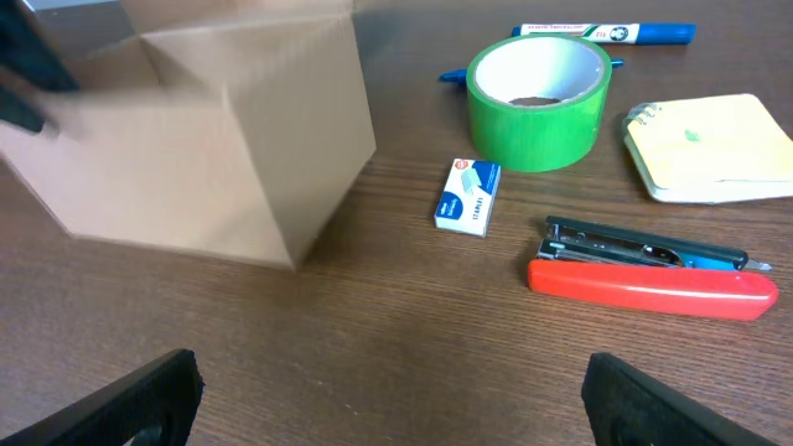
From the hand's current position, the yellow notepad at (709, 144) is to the right.
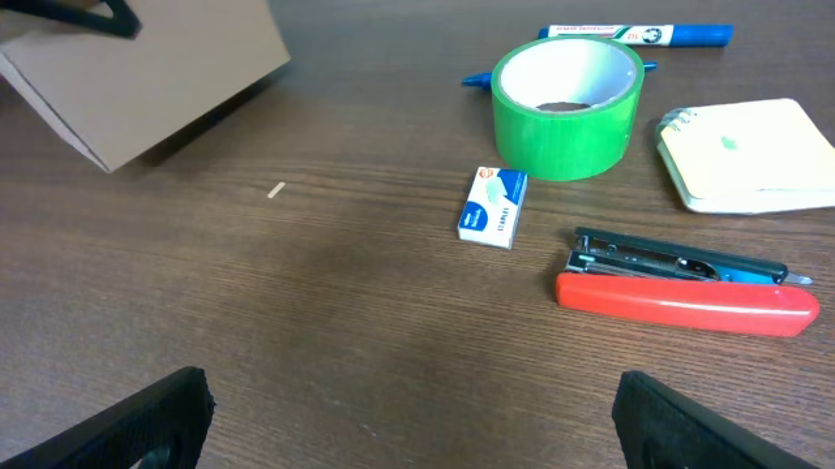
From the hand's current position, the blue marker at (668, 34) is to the right.
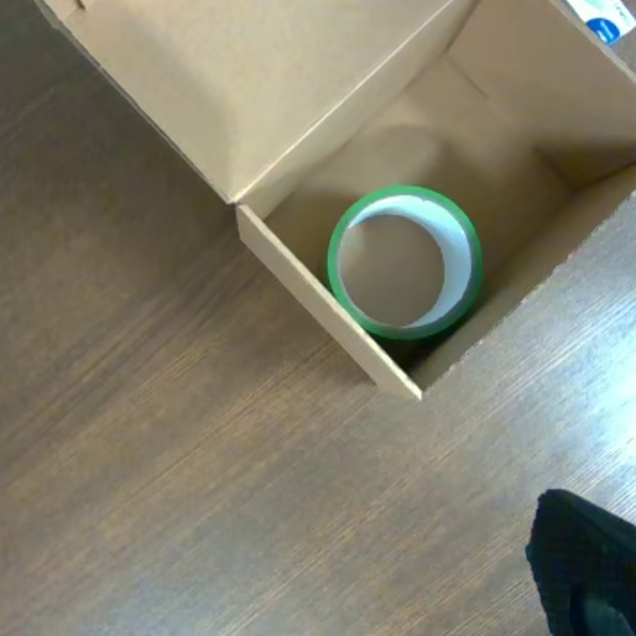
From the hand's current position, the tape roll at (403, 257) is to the right.
